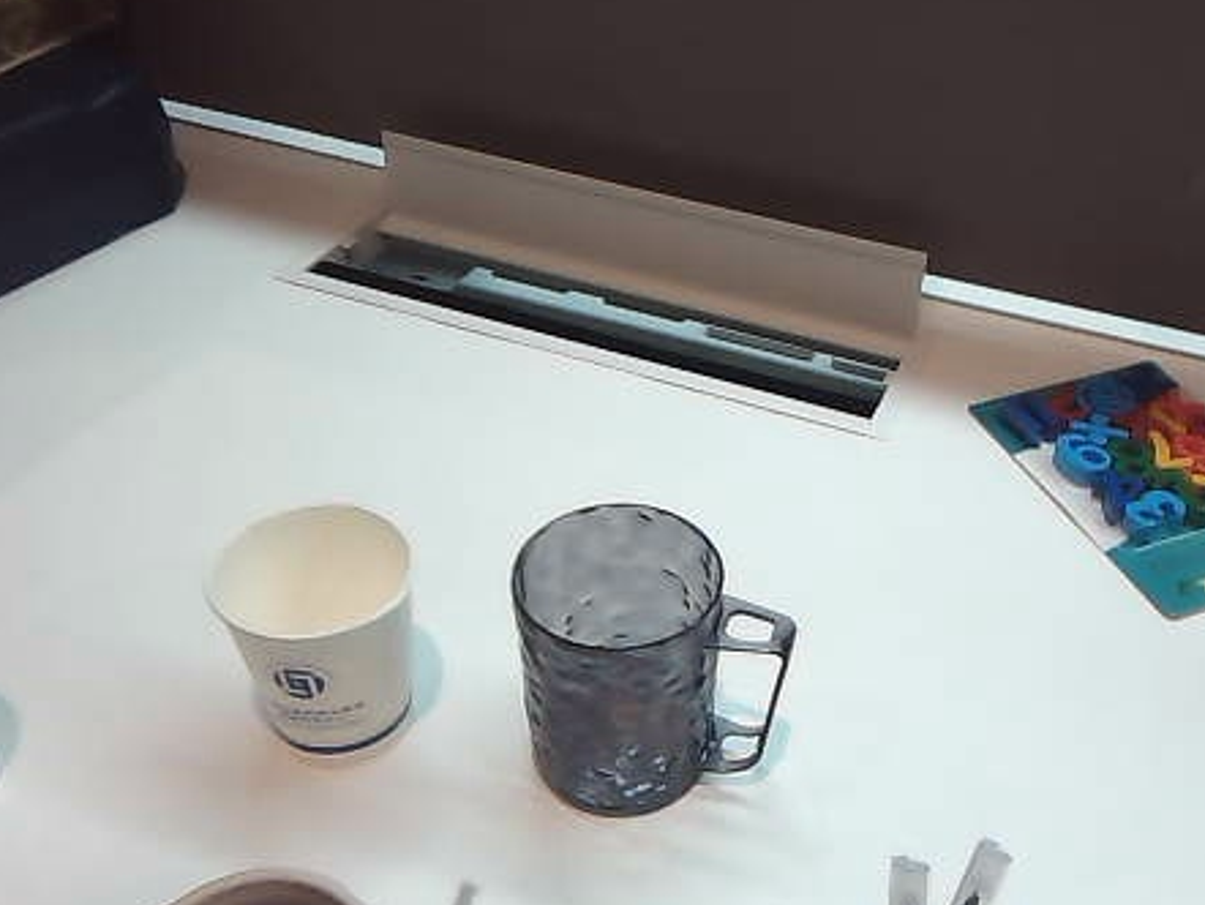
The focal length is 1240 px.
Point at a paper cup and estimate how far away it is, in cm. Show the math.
Location: (309, 590)
Edge pixels: (305, 509), (315, 751)
Size in the image = √((315 - 305)² + (751 - 509)²) = 242 px
Physical size ≈ 9.4 cm
Depth = focal length × physical size / size in the image = 1240 × 9.4 / 242 = 48.2 cm
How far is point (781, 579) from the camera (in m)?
0.591
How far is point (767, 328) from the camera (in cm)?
75.9
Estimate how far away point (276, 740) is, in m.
0.506
